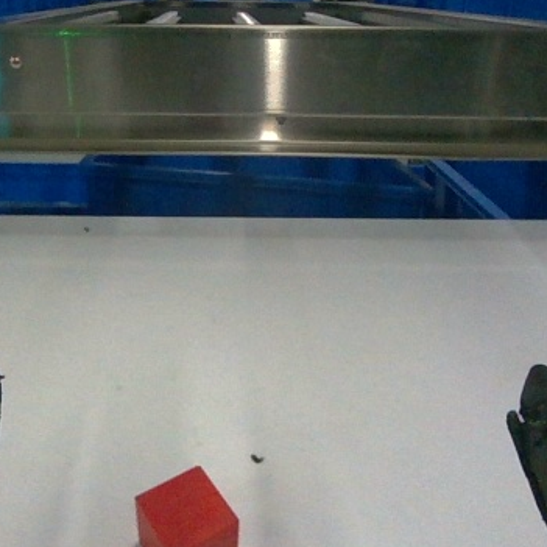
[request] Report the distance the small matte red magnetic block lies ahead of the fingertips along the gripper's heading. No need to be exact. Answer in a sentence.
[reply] The approach-axis offset between the TCP and the small matte red magnetic block is 9 centimeters.
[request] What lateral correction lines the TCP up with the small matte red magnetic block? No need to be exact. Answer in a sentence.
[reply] The sideways correction needed to align the end effector with the small matte red magnetic block is 2 centimeters to the left.
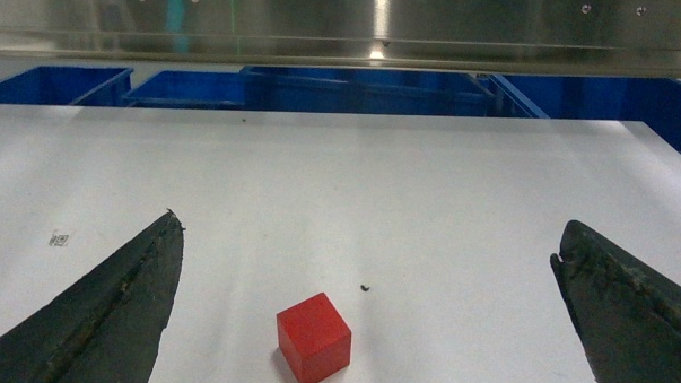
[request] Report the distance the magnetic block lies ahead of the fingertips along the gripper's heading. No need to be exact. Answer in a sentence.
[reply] The approach-axis offset between the TCP and the magnetic block is 9 centimeters.
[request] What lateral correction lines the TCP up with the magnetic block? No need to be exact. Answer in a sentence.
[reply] The sideways correction needed to align the end effector with the magnetic block is 2 centimeters to the left.
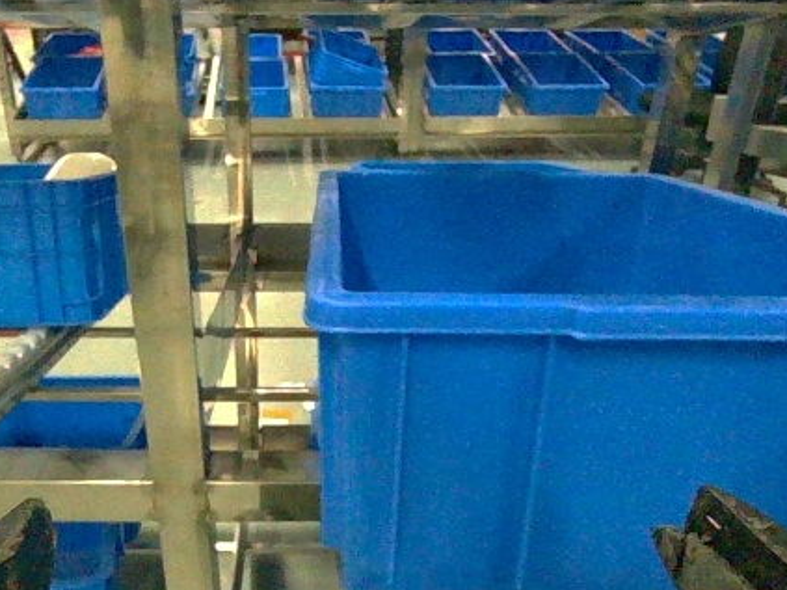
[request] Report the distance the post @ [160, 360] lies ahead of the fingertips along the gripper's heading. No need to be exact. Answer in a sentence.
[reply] The approach-axis offset between the TCP and the post @ [160, 360] is 33 centimeters.
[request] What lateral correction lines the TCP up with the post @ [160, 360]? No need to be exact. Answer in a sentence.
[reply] The sideways correction needed to align the end effector with the post @ [160, 360] is 10 centimeters to the left.
